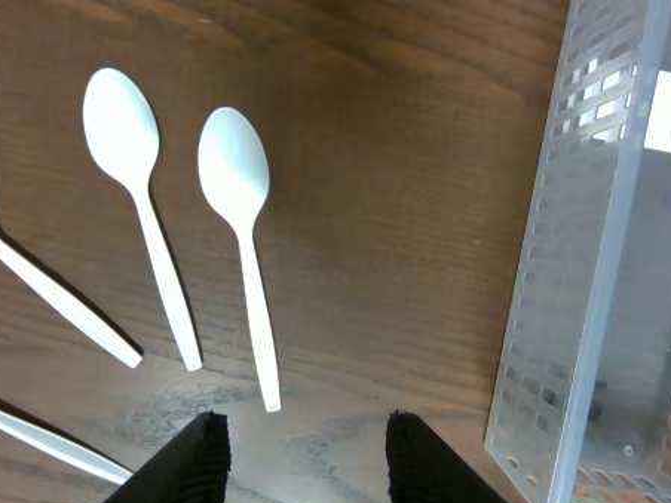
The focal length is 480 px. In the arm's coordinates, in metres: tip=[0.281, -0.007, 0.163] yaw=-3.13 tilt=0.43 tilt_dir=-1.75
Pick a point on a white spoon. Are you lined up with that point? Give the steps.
White spoon: pixel (122, 132)
Going straight down, the gripper lands at: (272, 317)
Offset right in the image ≈ -0.082 m
Offset up in the image ≈ 0.100 m
Image right, in the arm's axes = (cos(yaw), sin(yaw)) = (cos(-3.13), sin(-3.13)) = (-1.000, -0.012)
Image up, in the arm's axes = (-sin(yaw), cos(yaw)) = (0.012, -1.000)
Move = offset right × image right + offset up × image up = -0.082 × (-1.000, -0.012) + 0.100 × (0.012, -1.000) = (0.083, -0.099) m
Target = tip + move = (0.281, -0.007) + (0.083, -0.099) = (0.364, -0.106) m
Length of the move = √(0.083² + (-0.099)²) = 0.129 m
Lined up (within 0.02 m)? 0.129 ≥ 0.02, so no
